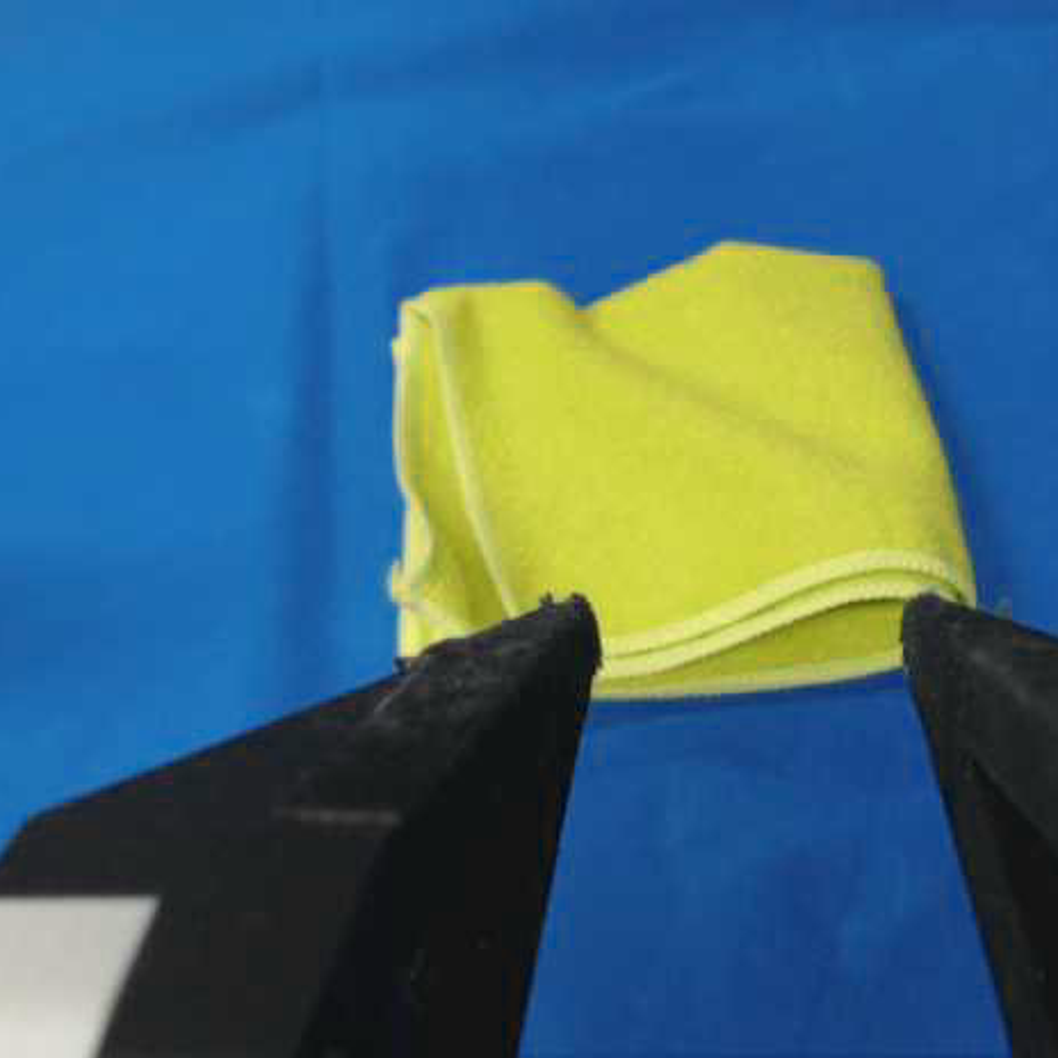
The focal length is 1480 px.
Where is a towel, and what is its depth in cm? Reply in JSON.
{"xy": [703, 450], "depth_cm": 39.6}
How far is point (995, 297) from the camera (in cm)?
44.5
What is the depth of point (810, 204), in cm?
48.3
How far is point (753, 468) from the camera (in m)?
0.39
